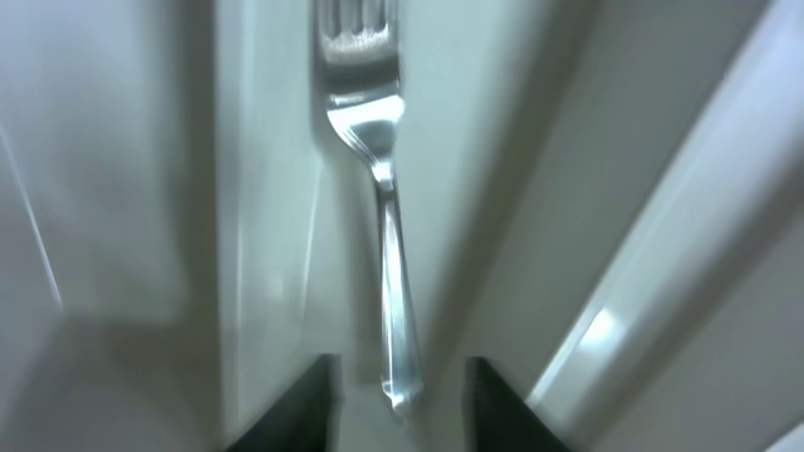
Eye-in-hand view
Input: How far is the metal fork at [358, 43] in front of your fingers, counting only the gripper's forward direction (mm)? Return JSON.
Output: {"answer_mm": 60}
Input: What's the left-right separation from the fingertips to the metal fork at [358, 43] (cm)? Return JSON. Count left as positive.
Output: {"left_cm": 1.2}
